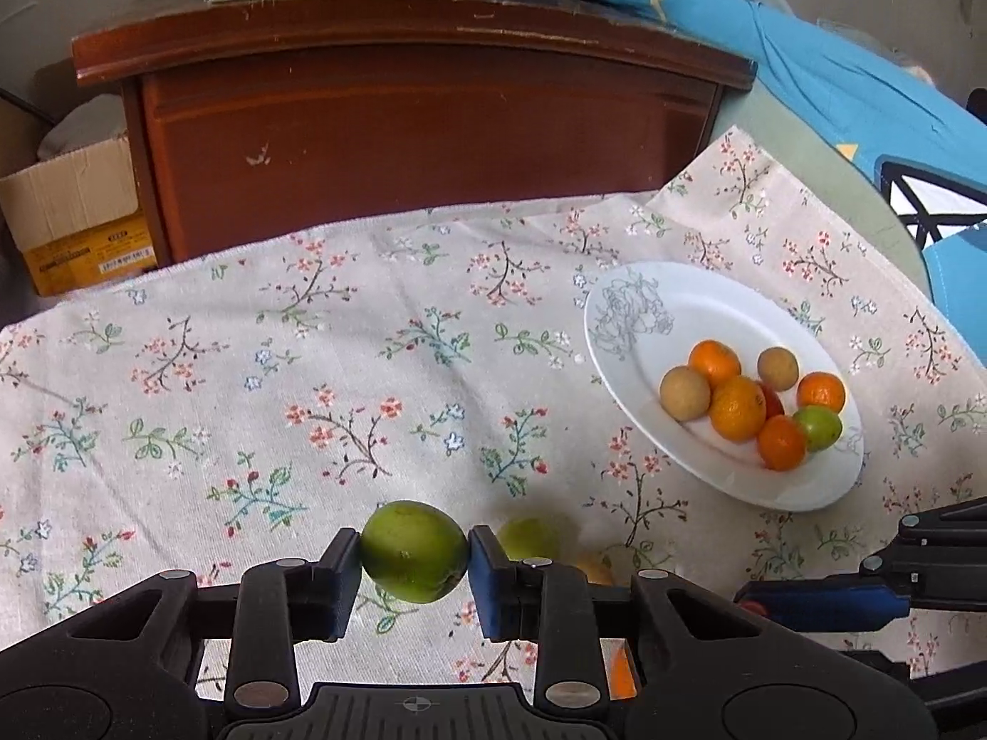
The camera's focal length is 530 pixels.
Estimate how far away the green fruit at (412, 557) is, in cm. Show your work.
True size ≈ 2.8 cm
Edges: (405, 601), (421, 503)
Apparent size = √((421 − 405)² + (601 − 503)²) = 99 px
Distance from the camera = focal length × true size / apparent size = 530 × 2.8 / 99 = 15.0 cm
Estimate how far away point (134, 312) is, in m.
0.284
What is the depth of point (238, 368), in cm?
26.8
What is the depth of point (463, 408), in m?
0.259
